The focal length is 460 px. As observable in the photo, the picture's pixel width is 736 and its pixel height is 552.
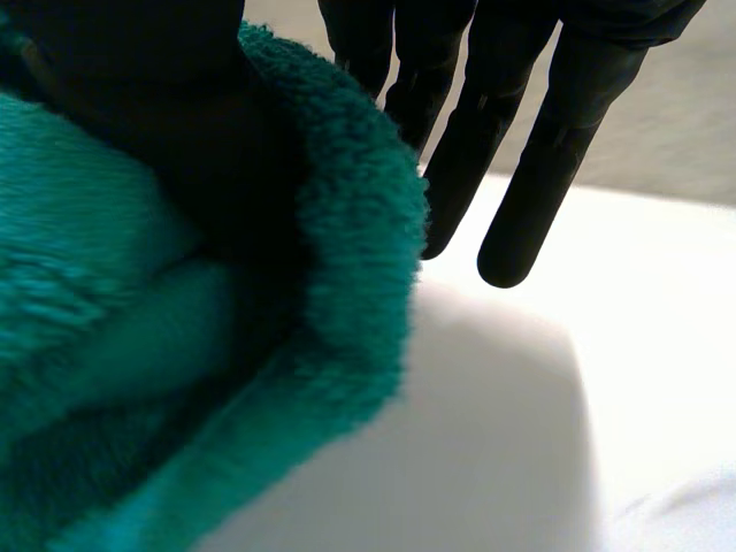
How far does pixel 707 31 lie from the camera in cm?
47.7

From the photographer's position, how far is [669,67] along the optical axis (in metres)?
0.498

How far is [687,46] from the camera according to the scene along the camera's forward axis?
0.486m

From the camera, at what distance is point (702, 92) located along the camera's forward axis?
49.8 centimetres

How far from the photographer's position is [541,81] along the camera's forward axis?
1.789 feet

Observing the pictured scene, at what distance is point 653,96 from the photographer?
0.514m

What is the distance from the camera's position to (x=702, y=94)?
499 mm

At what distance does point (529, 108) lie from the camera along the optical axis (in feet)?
1.857
